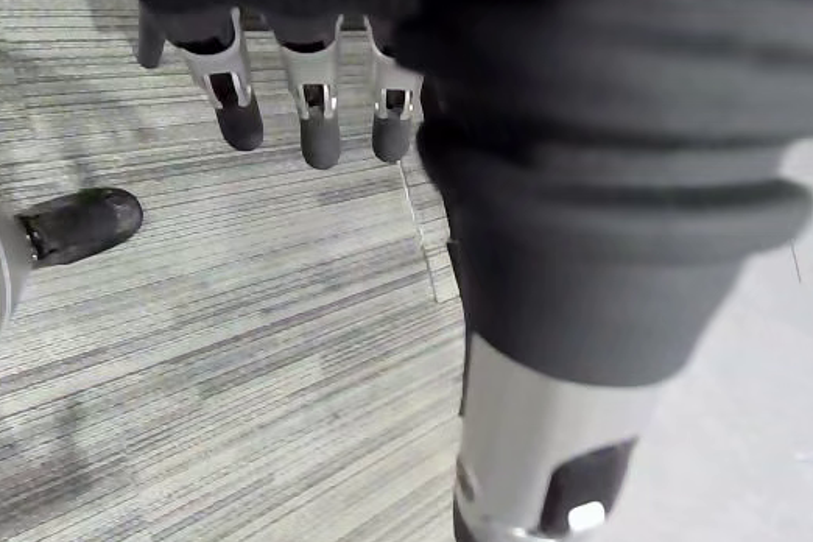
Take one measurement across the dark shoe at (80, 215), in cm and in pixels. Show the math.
Actual size ≈ 7.3 cm
Edges: (72, 193), (94, 254)
Size in pixels = √((94 − 72)² + (254 − 193)²) = 65 px
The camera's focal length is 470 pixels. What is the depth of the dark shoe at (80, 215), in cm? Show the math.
Depth = focal length × actual size / size in pixels = 470 × 7.3 / 65 = 52.8 cm
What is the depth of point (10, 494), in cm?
47.8
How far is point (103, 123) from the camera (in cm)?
54.3
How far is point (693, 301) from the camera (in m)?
0.050
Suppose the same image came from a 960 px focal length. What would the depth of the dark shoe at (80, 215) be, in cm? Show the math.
Depth = focal length × actual size / size in pixels = 960 × 7.3 / 65 = 107.8 cm
